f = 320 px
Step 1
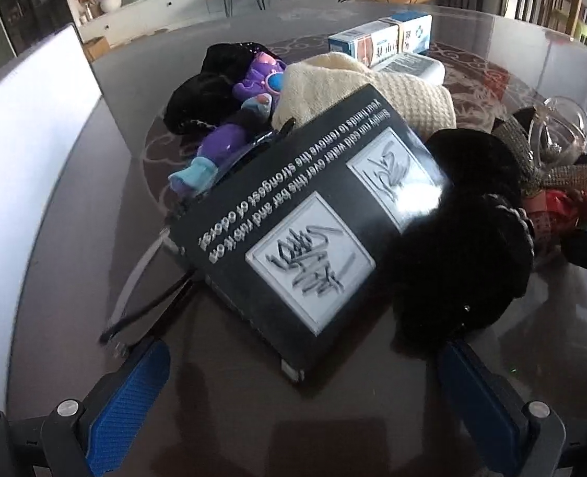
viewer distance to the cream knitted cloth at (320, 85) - 14.7 cm
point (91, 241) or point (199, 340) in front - point (199, 340)
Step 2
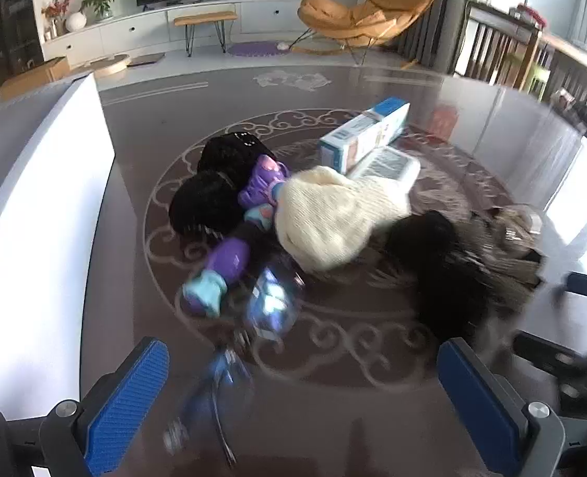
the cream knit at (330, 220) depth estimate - 20.3 cm
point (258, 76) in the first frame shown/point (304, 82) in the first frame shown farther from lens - point (258, 76) in the first frame shown
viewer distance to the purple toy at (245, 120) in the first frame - 16.8 cm
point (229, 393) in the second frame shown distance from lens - 17.5 cm
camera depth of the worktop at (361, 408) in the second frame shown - 17.2 cm
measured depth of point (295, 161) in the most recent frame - 33.2 cm
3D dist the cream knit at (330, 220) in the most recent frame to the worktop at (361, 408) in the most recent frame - 11.9 cm
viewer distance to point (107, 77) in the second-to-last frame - 35.1 cm
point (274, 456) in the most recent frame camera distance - 15.1 cm
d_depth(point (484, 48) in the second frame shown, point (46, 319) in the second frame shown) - 171.0 cm
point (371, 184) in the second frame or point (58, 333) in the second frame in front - point (58, 333) in the second frame
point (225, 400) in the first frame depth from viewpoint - 10.9 cm
